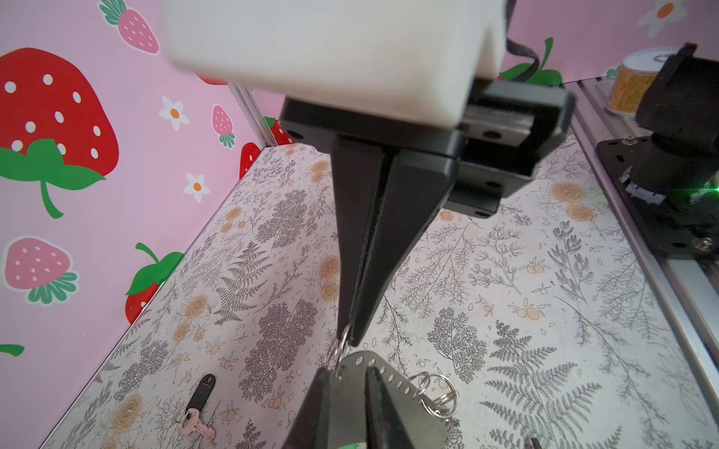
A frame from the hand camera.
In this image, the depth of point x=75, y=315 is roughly 40.1 cm.
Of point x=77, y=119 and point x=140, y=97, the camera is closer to point x=77, y=119.
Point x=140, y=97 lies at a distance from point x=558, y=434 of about 76.1 cm.
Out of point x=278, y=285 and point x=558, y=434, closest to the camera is point x=558, y=434.
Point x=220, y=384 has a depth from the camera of 32.8 cm.
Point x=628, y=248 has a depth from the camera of 28.9 cm.
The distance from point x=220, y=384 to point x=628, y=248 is 52.0 cm.
